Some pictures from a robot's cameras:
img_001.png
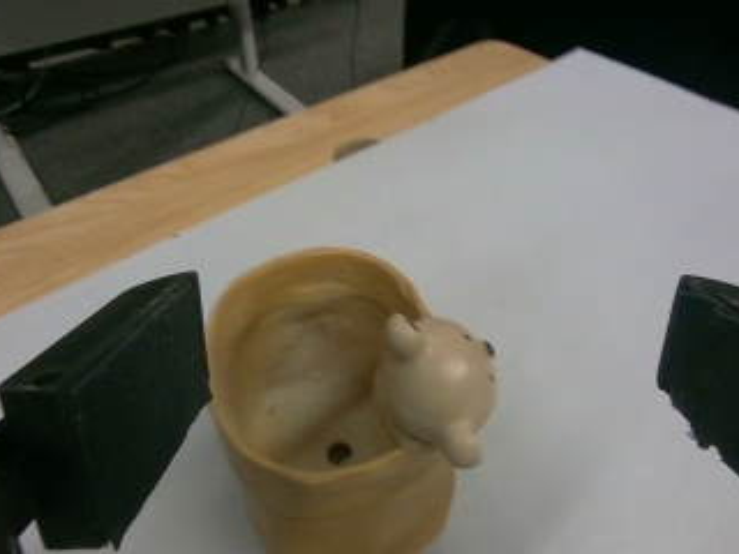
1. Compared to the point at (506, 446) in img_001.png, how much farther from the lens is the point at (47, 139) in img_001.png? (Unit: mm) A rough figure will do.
1288 millimetres.
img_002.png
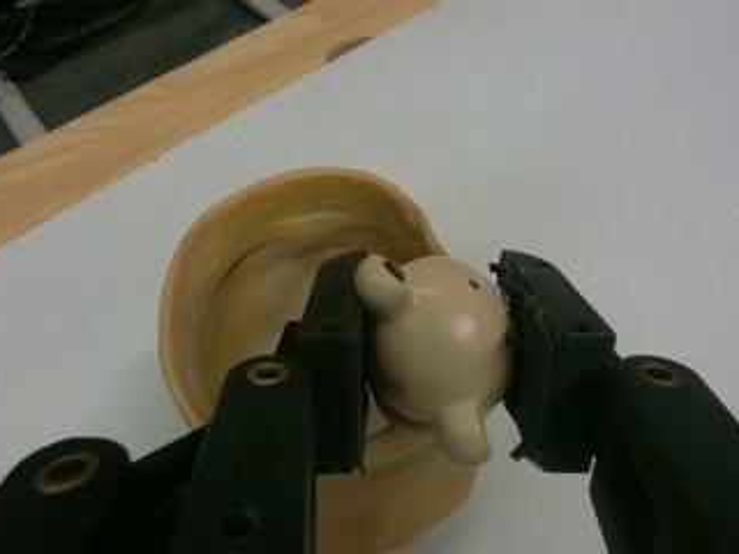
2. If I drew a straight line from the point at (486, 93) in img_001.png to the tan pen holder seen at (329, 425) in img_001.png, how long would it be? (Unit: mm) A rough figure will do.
312 millimetres.
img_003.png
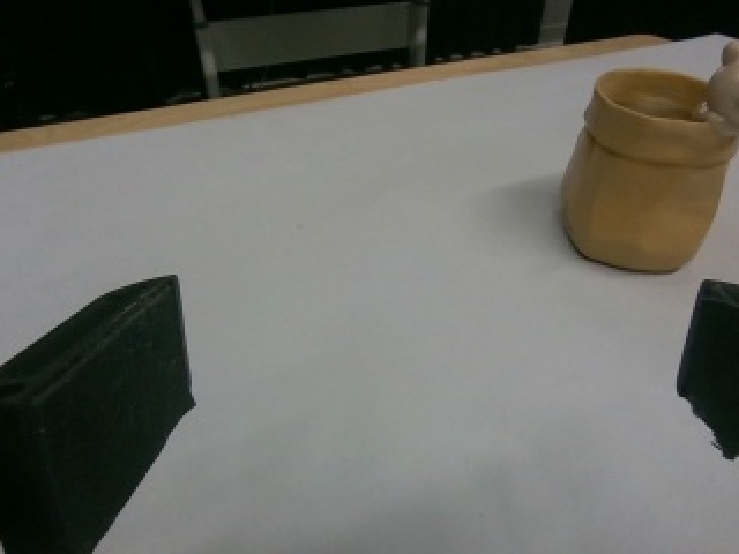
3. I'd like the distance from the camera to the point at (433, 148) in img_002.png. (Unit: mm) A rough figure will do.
249 millimetres.
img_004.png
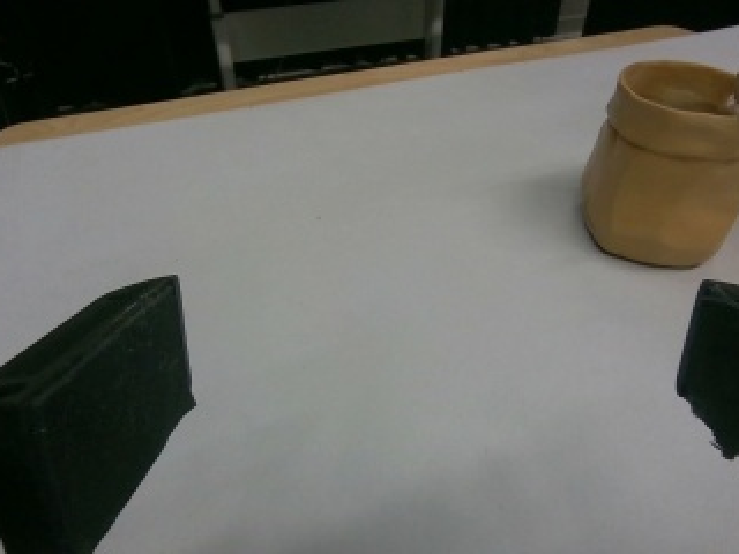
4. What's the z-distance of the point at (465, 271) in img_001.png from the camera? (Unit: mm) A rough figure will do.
265 millimetres.
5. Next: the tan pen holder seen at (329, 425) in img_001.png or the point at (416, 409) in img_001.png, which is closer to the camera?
The point at (416, 409) in img_001.png.
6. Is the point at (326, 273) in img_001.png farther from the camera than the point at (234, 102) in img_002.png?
Nope.
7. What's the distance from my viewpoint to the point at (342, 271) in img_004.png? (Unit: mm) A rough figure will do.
257 millimetres.
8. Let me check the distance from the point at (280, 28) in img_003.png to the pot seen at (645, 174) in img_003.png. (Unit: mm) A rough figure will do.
1675 millimetres.
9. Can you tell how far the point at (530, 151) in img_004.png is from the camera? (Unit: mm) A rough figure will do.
352 millimetres.
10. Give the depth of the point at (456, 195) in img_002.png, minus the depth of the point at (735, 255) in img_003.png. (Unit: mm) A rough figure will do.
-37 millimetres.
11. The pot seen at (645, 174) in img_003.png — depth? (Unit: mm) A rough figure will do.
224 millimetres.
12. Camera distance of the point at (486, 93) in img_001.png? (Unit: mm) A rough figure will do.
398 millimetres.
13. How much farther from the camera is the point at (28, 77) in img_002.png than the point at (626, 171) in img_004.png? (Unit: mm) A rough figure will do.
1230 millimetres.
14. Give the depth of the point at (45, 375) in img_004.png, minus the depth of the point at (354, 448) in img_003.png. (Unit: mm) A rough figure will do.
-121 millimetres.
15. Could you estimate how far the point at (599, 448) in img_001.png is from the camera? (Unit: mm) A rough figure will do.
199 millimetres.
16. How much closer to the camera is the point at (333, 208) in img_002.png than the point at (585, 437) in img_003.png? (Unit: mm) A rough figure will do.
56 millimetres.
